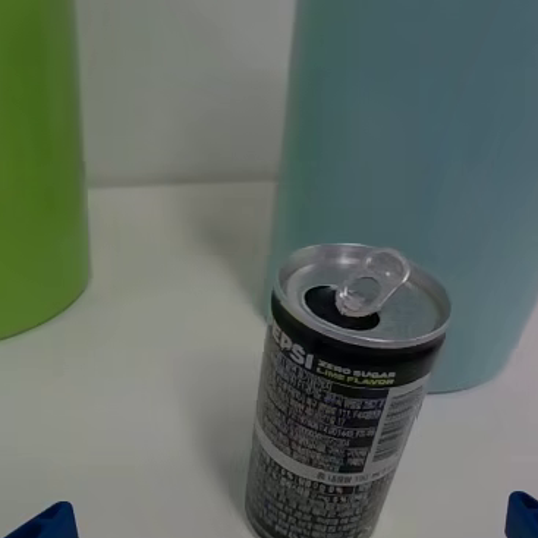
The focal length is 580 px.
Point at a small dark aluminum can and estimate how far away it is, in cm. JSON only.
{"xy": [340, 414], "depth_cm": 16.1}
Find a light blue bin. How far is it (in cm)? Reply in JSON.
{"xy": [461, 101], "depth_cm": 21.1}
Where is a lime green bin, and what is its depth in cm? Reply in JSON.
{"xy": [8, 101], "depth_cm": 23.3}
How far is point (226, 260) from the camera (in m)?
0.380
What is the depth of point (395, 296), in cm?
16.9
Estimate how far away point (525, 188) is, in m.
0.232
